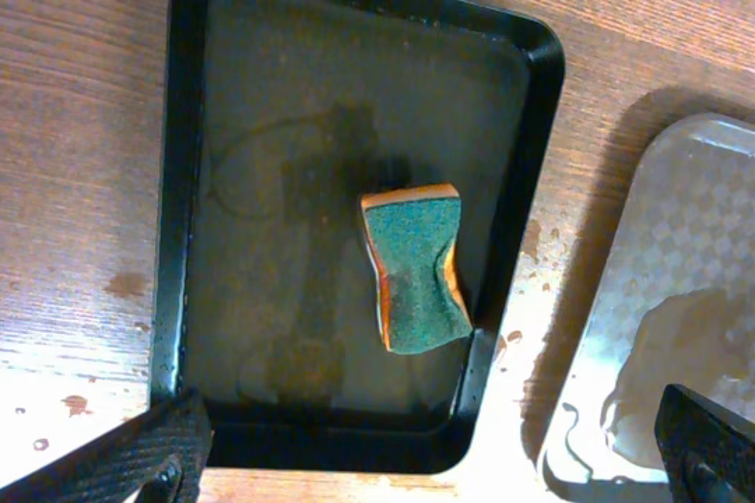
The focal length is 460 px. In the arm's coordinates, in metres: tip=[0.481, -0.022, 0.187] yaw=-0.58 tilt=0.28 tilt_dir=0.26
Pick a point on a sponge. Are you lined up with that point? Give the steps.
Sponge: pixel (417, 268)
Spot straight below the gripper: (378, 242)
Offset right in the picture ≈ 0.022 m
Offset up in the picture ≈ -0.017 m
Picture right, in the arm's axes = (cos(yaw), sin(yaw)) = (cos(-0.58), sin(-0.58)) = (0.836, -0.548)
Picture up, in the arm's axes = (-sin(yaw), cos(yaw)) = (0.548, 0.836)
Move = offset right * picture right + offset up * picture up = 0.022 * (0.836, -0.548) + (-0.017) * (0.548, 0.836) = (0.009, -0.026) m
Goal = tip + move = (0.481, -0.022) + (0.009, -0.026) = (0.490, -0.048) m
Length of the move = sqrt(0.009^2 + (-0.026)^2) = 0.028 m
Lined up (within 0.02 m)? 0.028 >= 0.02, so no
